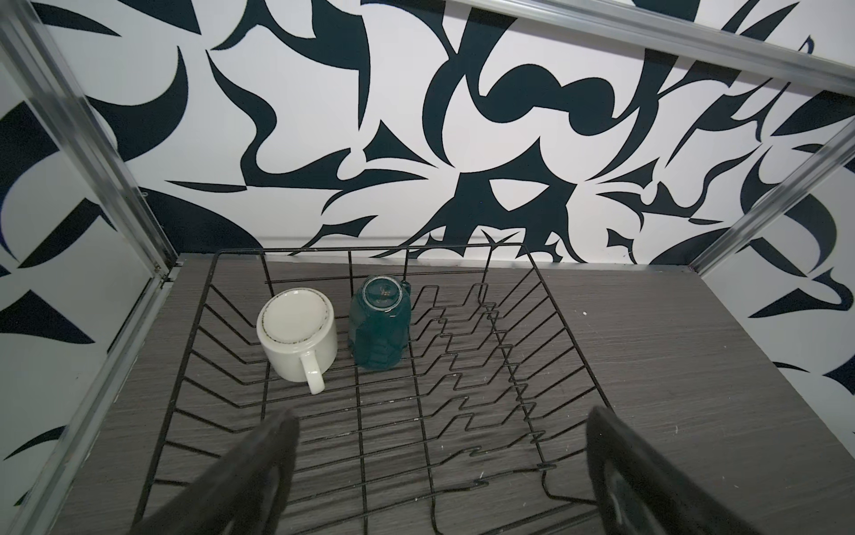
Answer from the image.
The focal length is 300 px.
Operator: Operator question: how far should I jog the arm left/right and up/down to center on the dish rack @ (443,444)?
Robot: Right by 10 millimetres / down by 289 millimetres
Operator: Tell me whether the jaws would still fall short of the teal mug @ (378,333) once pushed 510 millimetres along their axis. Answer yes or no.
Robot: No
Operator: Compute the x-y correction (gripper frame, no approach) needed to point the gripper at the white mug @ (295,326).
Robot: Left by 159 millimetres / down by 129 millimetres
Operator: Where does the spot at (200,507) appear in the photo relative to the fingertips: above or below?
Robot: Below
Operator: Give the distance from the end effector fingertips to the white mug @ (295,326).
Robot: 291 millimetres
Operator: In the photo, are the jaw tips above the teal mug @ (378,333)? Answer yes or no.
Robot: No
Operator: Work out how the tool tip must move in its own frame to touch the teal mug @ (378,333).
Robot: Left by 66 millimetres / down by 142 millimetres / forward by 210 millimetres
